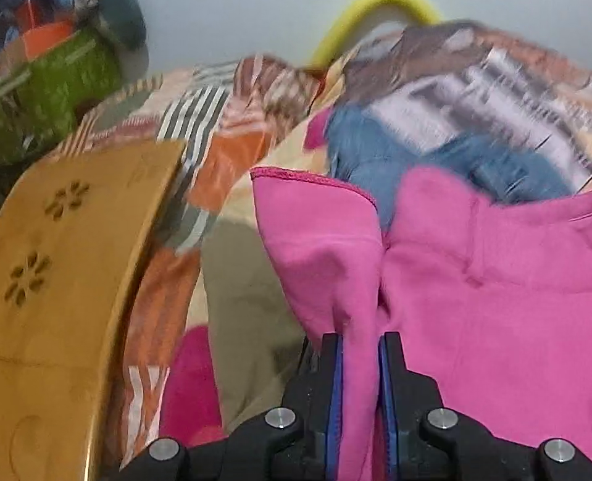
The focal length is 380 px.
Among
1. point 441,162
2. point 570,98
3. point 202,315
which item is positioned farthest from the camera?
point 570,98

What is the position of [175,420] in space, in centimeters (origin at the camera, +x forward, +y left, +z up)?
(21.5, 8.1, -11.2)

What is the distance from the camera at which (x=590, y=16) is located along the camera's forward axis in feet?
2.98

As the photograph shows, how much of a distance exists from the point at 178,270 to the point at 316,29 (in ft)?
3.50

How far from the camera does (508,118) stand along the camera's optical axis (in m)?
0.36

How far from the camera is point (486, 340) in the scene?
11.1cm

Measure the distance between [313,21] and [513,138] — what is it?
3.345ft

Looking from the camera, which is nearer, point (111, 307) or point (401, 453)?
point (401, 453)

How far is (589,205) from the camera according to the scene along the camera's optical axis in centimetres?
14.1

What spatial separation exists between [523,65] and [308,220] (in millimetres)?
468

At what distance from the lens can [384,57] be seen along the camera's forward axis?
49.1 cm

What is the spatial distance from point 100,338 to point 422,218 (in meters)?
0.30

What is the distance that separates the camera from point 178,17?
1130 mm

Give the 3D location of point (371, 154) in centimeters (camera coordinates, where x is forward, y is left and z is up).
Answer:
(21.9, -4.4, 5.1)

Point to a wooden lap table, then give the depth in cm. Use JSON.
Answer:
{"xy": [45, 322], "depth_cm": 32.1}

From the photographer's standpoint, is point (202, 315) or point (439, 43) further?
point (439, 43)

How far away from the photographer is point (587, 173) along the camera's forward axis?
316 mm

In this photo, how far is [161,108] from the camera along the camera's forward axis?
65.0 cm
